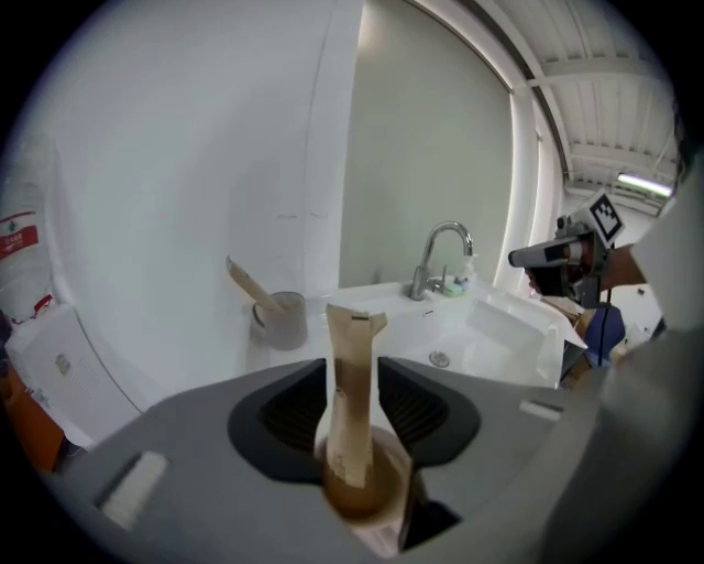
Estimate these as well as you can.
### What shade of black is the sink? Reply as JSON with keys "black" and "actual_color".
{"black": false, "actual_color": "white"}

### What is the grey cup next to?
The white sink

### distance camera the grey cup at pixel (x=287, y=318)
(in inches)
11.1 inches.

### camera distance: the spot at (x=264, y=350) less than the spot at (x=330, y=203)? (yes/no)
Yes.

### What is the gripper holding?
The gripper is holding a flat, tan stick-like object.

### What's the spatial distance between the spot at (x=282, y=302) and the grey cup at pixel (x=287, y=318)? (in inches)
1.4 inches.

